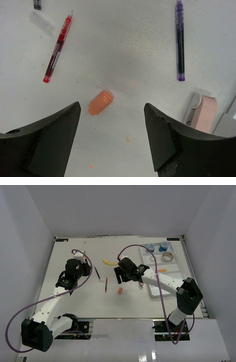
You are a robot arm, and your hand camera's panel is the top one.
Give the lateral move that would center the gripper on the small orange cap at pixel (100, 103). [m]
0.024 left
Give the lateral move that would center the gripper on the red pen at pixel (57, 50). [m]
0.092 left
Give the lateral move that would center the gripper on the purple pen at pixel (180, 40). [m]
0.097 right
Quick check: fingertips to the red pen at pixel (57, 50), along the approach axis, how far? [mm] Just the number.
114
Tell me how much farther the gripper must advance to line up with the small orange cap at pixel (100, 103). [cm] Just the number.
5.5
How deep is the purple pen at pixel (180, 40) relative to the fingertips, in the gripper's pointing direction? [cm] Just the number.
11.1
